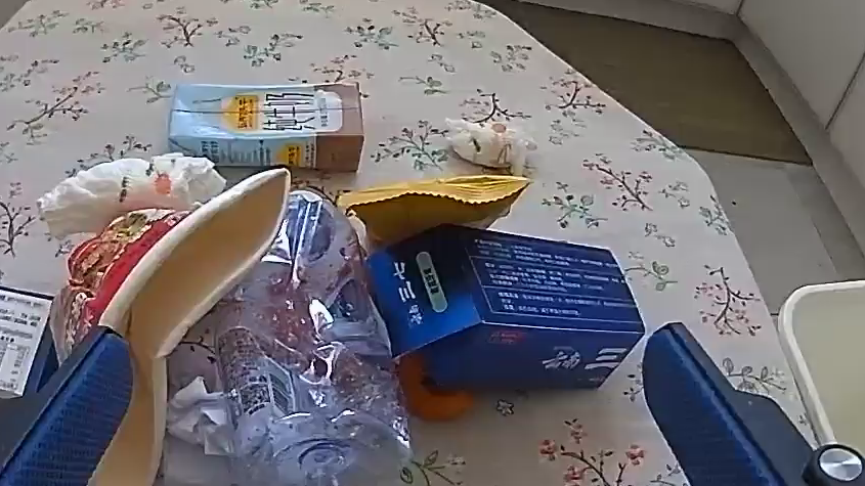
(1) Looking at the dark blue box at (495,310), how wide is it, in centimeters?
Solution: About 7.1 cm.
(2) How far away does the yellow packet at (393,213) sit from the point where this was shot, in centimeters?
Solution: Its depth is about 26.3 cm.
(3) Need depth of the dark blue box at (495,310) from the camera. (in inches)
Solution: Roughly 9.7 in from the viewpoint.
